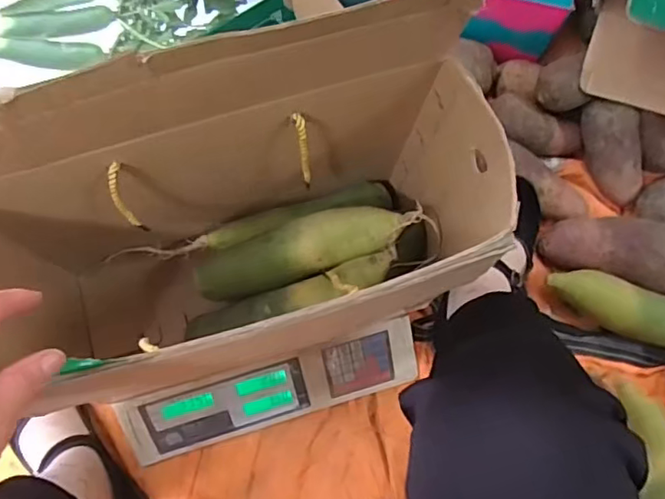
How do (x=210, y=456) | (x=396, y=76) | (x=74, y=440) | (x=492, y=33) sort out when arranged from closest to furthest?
1. (x=396, y=76)
2. (x=74, y=440)
3. (x=210, y=456)
4. (x=492, y=33)

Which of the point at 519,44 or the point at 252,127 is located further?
the point at 519,44

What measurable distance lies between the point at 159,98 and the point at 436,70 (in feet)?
0.66

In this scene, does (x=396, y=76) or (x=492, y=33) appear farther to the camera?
(x=492, y=33)

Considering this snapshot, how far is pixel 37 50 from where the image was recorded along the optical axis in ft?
1.62

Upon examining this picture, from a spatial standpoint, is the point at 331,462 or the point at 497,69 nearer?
the point at 331,462

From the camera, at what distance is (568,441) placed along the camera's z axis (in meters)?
0.28

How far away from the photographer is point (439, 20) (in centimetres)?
34.2

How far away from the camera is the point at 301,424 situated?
66.9cm

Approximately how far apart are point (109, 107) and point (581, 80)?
1.915 ft

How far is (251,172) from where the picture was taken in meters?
0.51

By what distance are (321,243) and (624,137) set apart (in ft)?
1.42

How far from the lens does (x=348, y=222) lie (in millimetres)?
519

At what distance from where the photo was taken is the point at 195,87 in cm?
33.6

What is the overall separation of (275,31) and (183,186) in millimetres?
217

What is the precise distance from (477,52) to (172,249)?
464mm

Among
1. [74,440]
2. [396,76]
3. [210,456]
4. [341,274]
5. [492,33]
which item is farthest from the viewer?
[492,33]

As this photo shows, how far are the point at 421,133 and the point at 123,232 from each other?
29.5cm

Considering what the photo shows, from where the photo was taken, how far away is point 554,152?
77.7 centimetres

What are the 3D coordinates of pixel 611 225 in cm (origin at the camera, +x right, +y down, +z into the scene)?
(33.3, -2.9, 70.6)

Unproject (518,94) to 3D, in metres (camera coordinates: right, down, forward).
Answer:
(0.245, -0.206, 0.776)

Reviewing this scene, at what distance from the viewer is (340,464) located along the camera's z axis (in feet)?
2.16

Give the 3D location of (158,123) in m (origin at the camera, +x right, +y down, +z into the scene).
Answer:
(-0.112, -0.080, 0.364)
